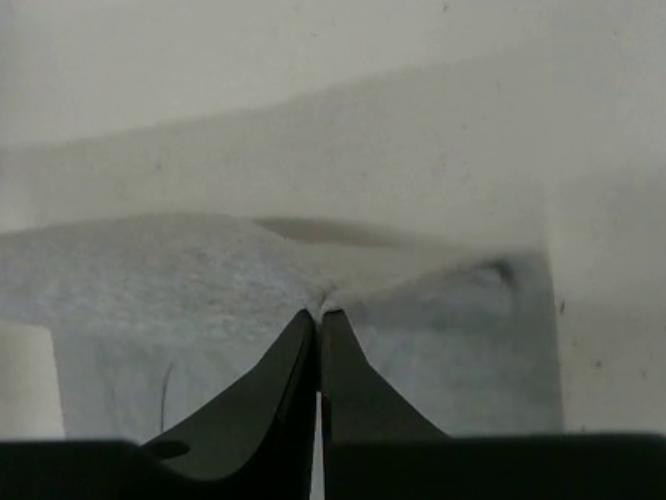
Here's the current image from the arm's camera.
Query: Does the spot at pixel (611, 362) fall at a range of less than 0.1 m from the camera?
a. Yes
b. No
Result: b. No
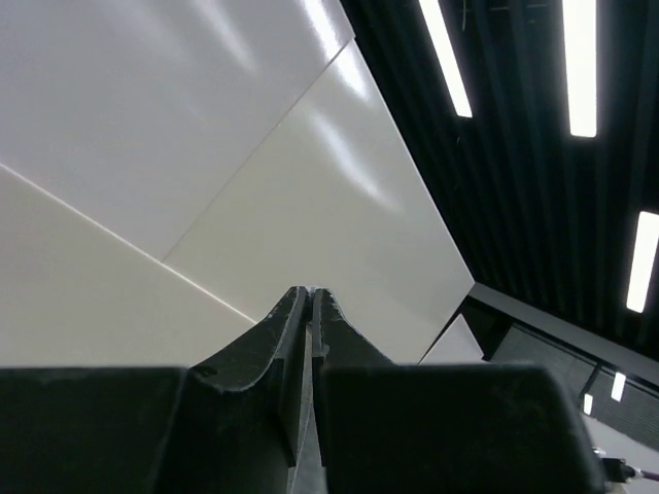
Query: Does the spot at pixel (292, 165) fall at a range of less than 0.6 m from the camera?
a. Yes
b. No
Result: b. No
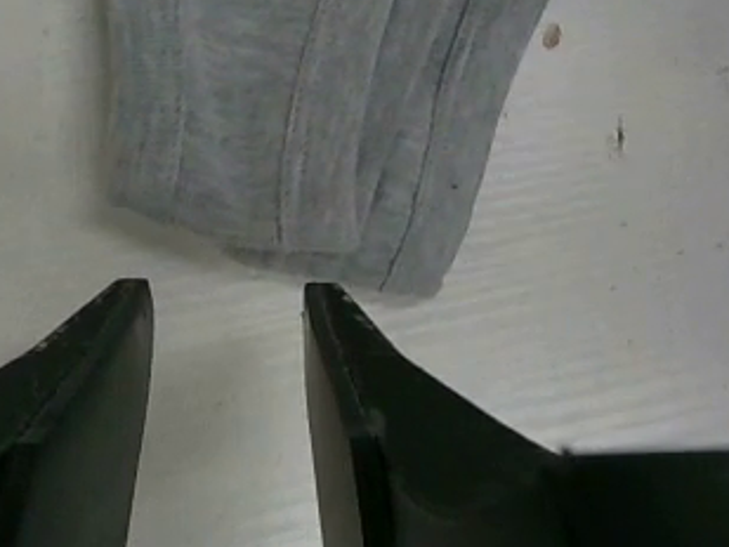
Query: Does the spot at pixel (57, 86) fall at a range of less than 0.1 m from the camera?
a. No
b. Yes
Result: a. No
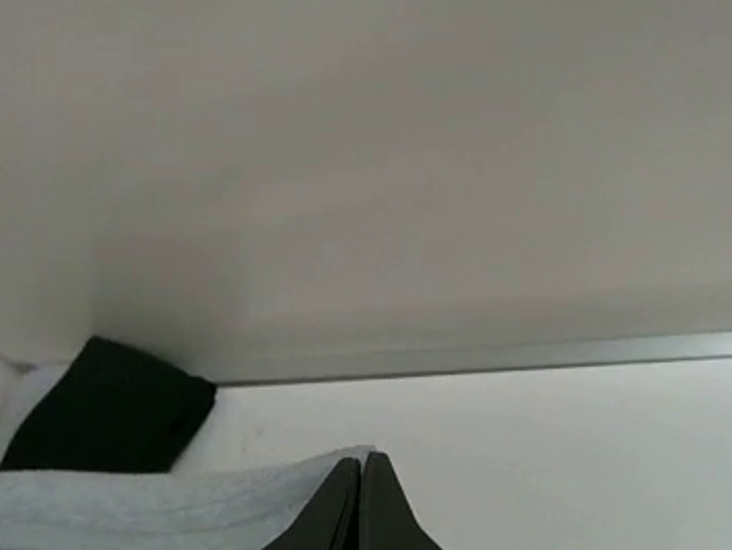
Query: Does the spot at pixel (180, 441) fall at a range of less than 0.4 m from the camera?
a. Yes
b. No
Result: b. No
